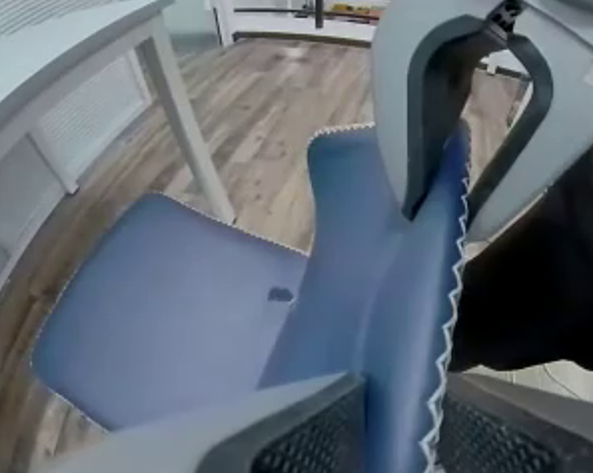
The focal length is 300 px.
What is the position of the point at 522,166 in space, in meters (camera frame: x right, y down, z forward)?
(0.082, -0.027, 0.088)

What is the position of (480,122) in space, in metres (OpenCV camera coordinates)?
(0.969, -0.642, 1.352)

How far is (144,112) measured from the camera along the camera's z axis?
176.7 centimetres

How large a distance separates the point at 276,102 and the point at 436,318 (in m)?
1.746

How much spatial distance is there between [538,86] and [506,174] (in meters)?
0.036

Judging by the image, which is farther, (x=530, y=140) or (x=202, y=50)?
(x=202, y=50)

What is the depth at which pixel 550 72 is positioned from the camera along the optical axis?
0.219 feet

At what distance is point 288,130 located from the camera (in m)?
1.475

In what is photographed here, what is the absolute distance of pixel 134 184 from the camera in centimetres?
137.7

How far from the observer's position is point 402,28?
0.309 feet

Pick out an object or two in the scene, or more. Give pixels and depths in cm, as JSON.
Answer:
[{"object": "blue backrest", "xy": [410, 282], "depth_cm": 11.4}]

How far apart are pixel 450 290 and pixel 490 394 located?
0.042 meters

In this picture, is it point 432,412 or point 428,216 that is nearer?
point 432,412

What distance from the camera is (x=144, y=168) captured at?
143.6 centimetres

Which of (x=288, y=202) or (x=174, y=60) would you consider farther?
(x=288, y=202)

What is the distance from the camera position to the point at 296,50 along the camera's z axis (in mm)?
2083

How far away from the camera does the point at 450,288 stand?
10.1 centimetres

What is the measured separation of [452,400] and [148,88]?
229.7 centimetres
